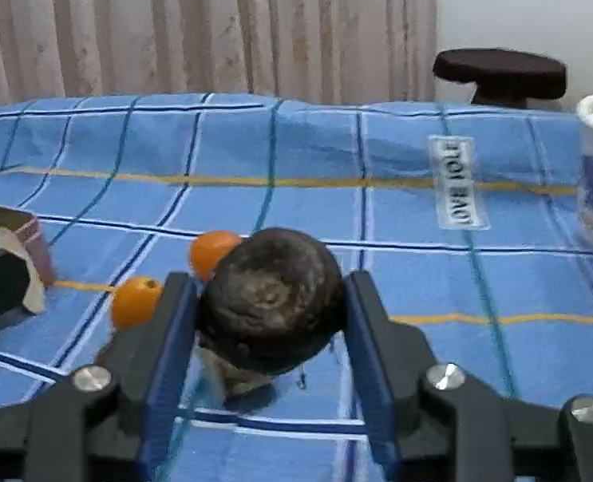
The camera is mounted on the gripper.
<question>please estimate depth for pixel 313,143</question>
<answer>41.3 centimeters</answer>
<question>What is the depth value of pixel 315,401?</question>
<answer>21.9 centimeters</answer>
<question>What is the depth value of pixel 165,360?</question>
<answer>8.7 centimeters</answer>
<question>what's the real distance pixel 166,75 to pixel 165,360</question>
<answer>144.0 centimeters</answer>
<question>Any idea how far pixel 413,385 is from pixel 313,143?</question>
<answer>35.1 centimeters</answer>
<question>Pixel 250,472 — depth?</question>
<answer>18.6 centimeters</answer>
